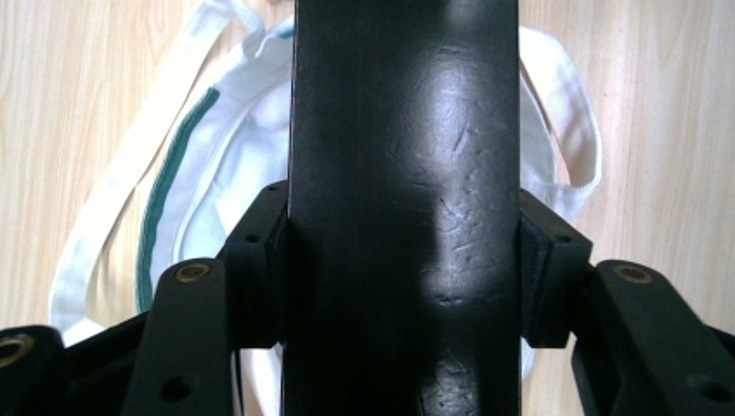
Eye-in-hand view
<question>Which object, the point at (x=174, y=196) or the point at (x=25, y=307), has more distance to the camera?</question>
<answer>point at (x=25, y=307)</answer>
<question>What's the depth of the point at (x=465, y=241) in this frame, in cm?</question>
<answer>8.5</answer>
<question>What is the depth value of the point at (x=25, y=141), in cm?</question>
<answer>33.1</answer>
